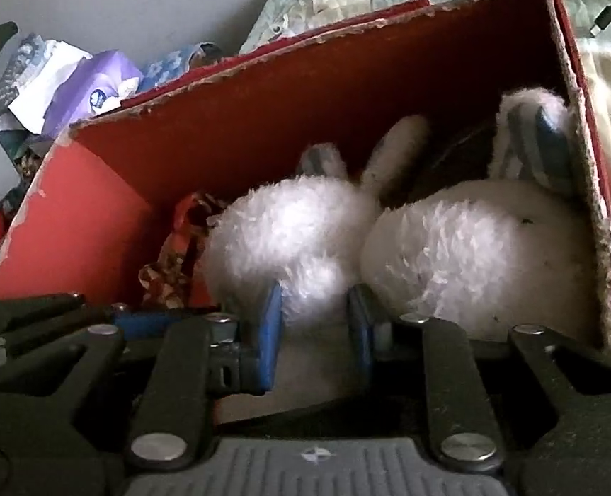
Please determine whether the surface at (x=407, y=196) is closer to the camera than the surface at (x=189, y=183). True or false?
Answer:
True
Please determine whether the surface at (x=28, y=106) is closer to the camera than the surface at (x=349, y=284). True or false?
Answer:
False
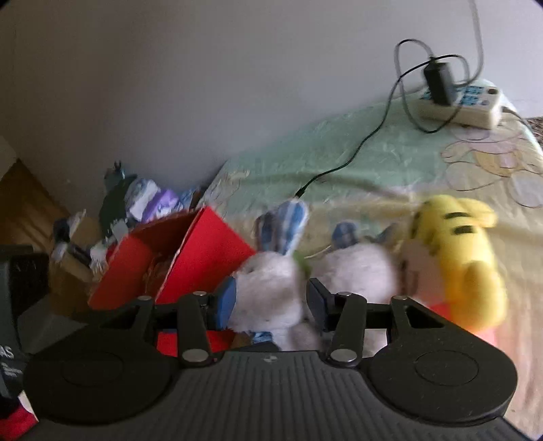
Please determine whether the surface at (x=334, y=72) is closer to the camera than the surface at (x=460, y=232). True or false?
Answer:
False
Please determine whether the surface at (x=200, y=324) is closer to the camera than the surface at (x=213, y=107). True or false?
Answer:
True
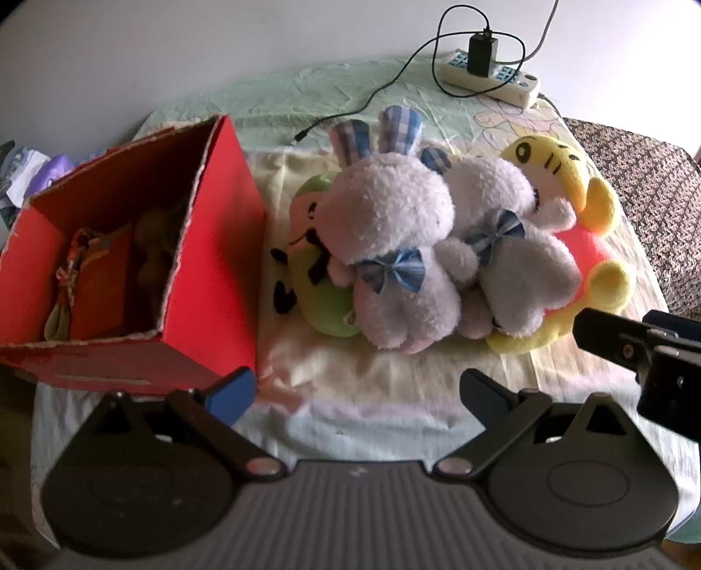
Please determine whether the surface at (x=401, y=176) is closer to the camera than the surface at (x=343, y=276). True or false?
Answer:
True
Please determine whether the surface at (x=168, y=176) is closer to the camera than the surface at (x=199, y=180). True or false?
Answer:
False
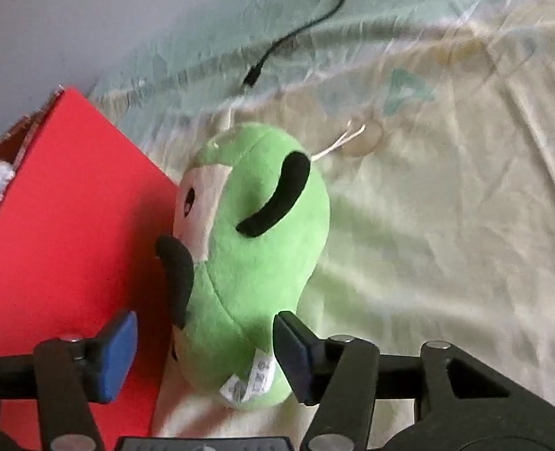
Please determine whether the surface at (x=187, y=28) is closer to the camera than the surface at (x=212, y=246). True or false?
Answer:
False
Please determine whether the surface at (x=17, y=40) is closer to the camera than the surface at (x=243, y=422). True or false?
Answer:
False
